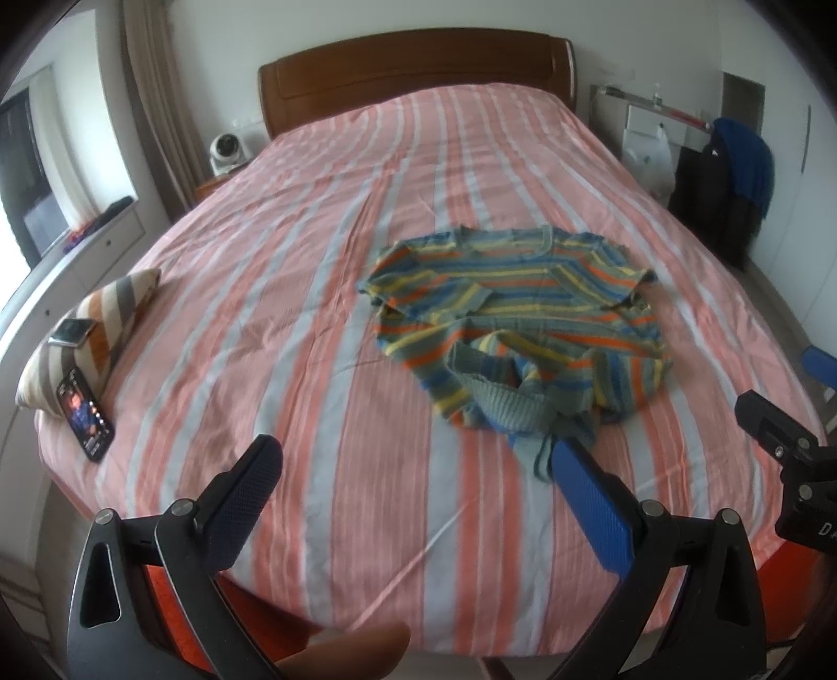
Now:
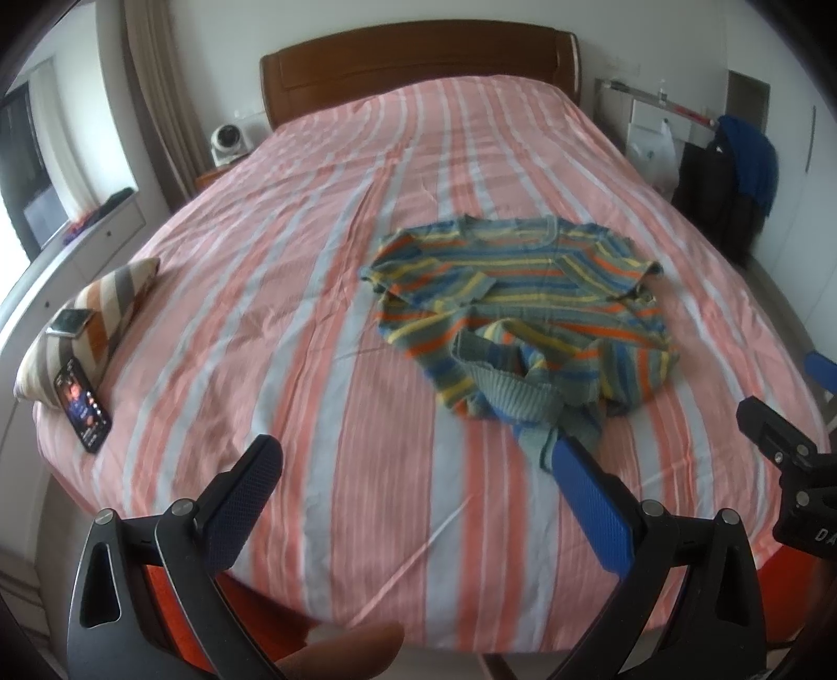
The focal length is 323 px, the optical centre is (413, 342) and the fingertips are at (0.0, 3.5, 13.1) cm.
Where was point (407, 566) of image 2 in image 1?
[405, 571]
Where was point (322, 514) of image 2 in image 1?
[322, 522]
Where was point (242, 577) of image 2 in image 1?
[244, 583]
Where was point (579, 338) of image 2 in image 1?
[572, 347]
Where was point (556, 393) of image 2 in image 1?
[548, 403]
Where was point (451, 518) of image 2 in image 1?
[448, 524]
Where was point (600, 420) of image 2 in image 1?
[593, 428]
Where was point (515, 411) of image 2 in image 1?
[508, 422]
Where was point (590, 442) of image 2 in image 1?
[587, 445]
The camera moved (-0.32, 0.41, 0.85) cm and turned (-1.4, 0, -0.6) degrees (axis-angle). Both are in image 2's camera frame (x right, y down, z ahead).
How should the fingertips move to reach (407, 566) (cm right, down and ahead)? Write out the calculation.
Same point in image 1: (405, 571)
Lens distortion: too large to triangulate
Depth by eye ≈ 20.9 cm
Right of the camera ≈ -0.5 cm
Down from the camera ≈ 17.5 cm
From the fingertips = (right, down, depth) - fingertips = (-0.5, 17.5, 20.9) - (0.0, 3.5, 13.1) = (-0.5, 14.0, 7.8) cm
Between the fingers? no
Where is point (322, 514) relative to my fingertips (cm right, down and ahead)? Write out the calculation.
Same point in image 1: (322, 522)
Lens distortion: too large to triangulate
Depth by eye ≈ 23.7 cm
Right of the camera ≈ -7.7 cm
Down from the camera ≈ 14.5 cm
From the fingertips = (right, down, depth) - fingertips = (-7.7, 14.5, 23.7) - (0.0, 3.5, 13.1) = (-7.7, 11.0, 10.6) cm
Between the fingers? no
